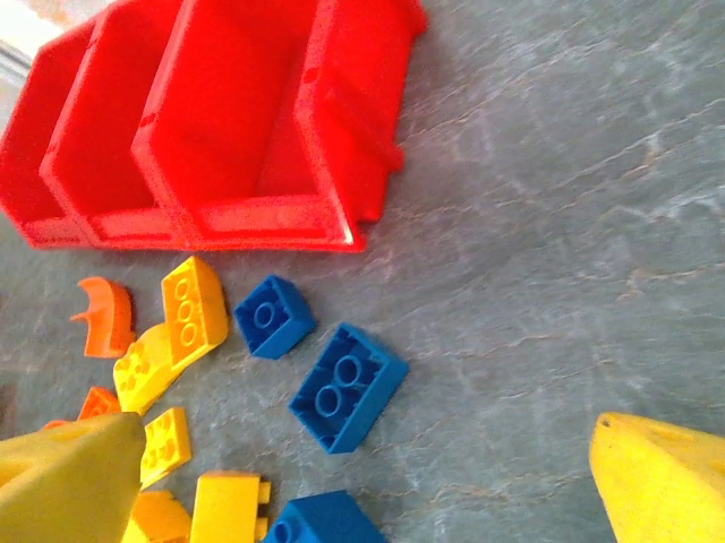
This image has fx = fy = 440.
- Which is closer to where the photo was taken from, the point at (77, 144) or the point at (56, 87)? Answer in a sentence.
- Of the point at (77, 144) and the point at (56, 87), the shallower in depth is the point at (77, 144).
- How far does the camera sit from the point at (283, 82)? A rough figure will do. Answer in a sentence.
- In camera coordinates, the point at (283, 82) has a depth of 311 mm.
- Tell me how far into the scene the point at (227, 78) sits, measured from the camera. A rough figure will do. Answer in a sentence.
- Measured from the camera, the point at (227, 78) is 272 mm away.
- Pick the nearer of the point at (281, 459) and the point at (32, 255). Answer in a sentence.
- Out of the point at (281, 459) and the point at (32, 255), closest to the camera is the point at (281, 459).
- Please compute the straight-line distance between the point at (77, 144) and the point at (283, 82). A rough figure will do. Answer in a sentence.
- The distance from the point at (77, 144) to the point at (283, 82) is 153 mm.
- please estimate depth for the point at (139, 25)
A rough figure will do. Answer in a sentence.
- The camera sees the point at (139, 25) at a depth of 333 mm.
